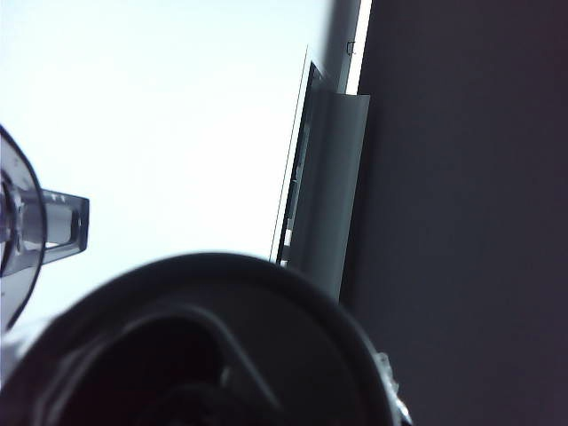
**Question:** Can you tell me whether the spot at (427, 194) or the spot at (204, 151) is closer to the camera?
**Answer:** The spot at (204, 151)

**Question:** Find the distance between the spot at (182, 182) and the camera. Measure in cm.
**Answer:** ~30.5 cm

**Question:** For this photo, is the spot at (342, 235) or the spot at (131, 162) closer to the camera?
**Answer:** The spot at (131, 162)

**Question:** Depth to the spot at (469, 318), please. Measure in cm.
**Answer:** ~47.6 cm

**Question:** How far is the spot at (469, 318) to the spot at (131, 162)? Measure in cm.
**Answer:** ~41.1 cm

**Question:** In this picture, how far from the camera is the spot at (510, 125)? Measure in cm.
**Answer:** ~49.7 cm

